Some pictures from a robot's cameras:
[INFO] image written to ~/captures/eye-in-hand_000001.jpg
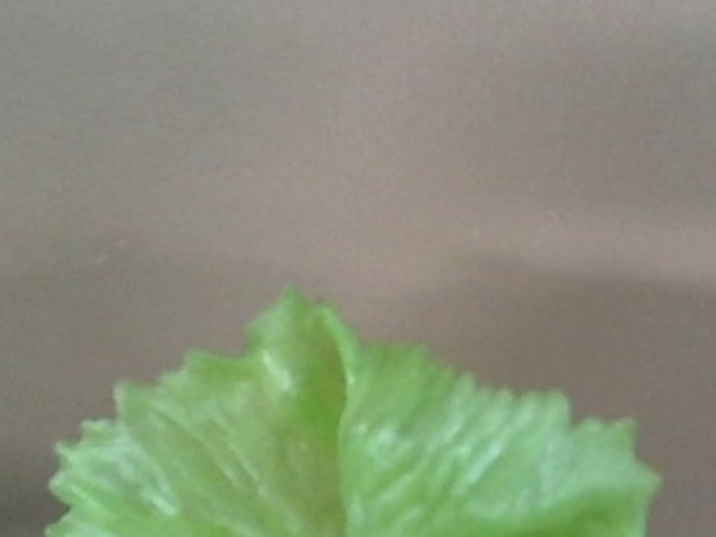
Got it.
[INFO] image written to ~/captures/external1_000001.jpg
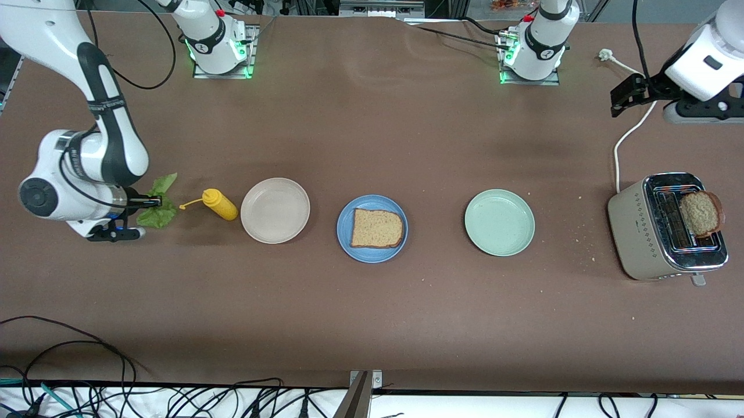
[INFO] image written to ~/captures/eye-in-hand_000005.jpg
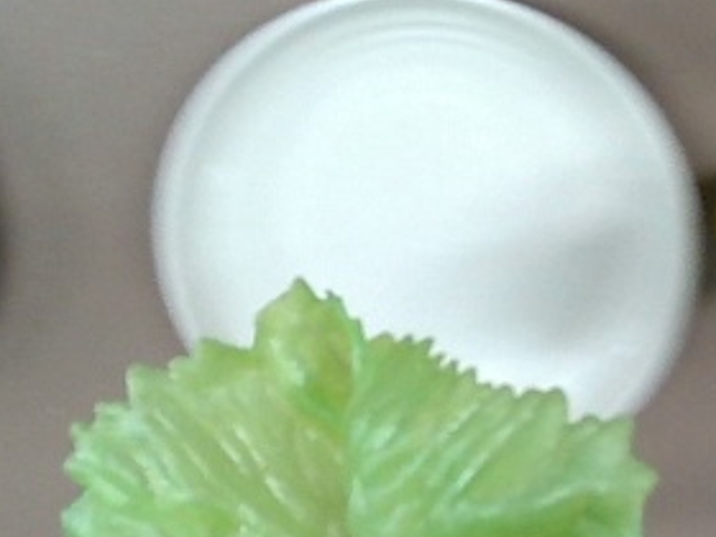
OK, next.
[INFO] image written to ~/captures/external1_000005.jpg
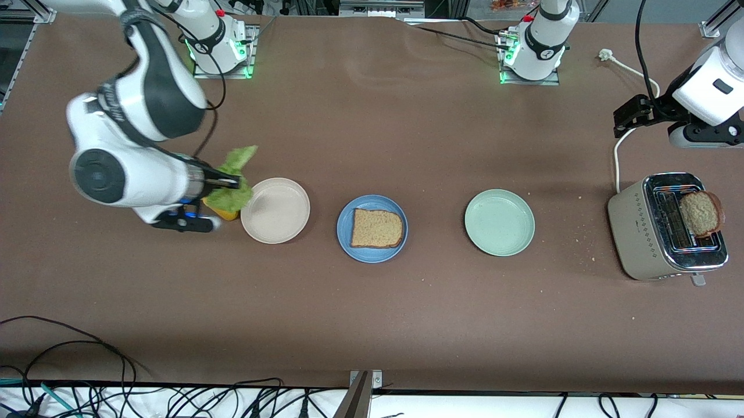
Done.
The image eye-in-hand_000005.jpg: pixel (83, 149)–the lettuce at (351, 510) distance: 30 cm
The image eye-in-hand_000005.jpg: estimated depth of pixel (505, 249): 39 cm
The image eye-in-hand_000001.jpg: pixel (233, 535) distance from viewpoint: 15 cm
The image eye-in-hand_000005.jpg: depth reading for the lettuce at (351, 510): 14 cm
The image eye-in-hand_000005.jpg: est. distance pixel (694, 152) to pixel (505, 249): 8 cm
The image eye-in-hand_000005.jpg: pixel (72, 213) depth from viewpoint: 42 cm
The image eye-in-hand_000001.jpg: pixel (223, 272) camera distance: 20 cm
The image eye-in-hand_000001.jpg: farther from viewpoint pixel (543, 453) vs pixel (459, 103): Pixel (459, 103)
